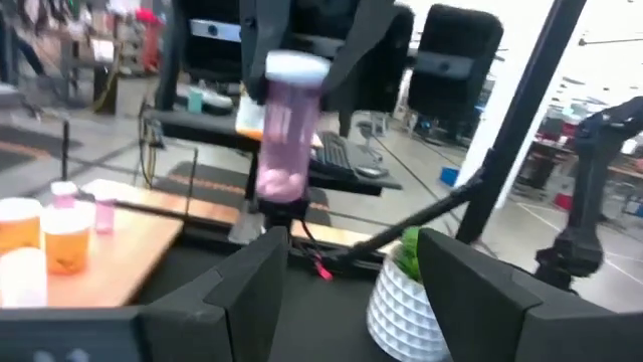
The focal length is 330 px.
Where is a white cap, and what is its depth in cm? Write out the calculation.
Pixel: (297, 68)
Edge pixels: (266, 63), (327, 73)
Apparent size = sqrt((327 - 266)^2 + (73 - 63)^2) = 62 px
Physical size ≈ 2.4 cm
Depth = focal length * physical size / apparent size = 330 * 2.4 / 62 = 12.8 cm
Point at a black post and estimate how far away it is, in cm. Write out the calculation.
Pixel: (485, 197)
Edge pixels: (508, 113), (530, 123)
Apparent size = sqrt((530 - 508)^2 + (123 - 113)^2) = 24 px
Physical size ≈ 4.0 cm
Depth = focal length * physical size / apparent size = 330 * 4.0 / 24 = 55.0 cm
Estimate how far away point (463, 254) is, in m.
0.082
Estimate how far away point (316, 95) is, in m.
0.130
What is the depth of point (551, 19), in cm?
50.6
